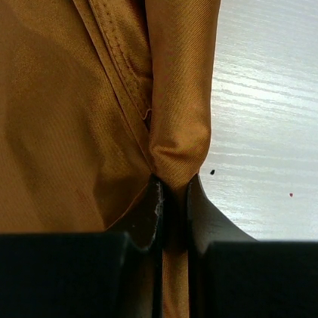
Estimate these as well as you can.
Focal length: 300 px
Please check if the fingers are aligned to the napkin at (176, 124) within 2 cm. No.
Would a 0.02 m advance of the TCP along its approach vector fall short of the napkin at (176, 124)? No.
